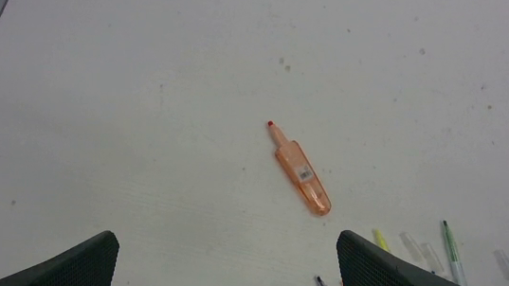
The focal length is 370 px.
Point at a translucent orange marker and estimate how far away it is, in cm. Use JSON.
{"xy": [295, 163], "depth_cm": 38.1}
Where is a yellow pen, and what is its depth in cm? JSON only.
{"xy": [374, 231], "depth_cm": 39.3}
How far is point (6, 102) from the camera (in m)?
0.359
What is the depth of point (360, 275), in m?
0.124
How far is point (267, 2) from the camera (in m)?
0.434
